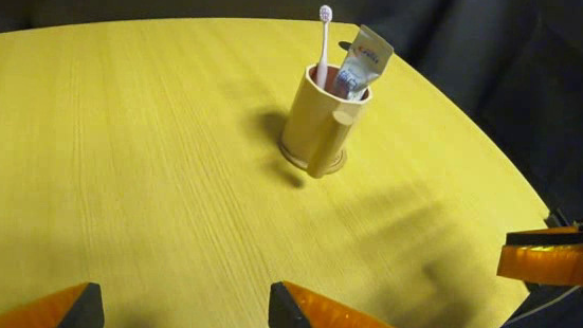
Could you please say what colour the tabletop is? The tabletop is yellow.
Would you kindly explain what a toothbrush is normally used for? A toothbrush is normally used for cleaning teeth.
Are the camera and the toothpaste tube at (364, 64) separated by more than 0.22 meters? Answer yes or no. yes
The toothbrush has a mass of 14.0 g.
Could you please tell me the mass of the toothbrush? The toothbrush has a mass of 14.0 g.
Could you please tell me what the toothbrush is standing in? The toothbrush is standing in a cup with a handle.
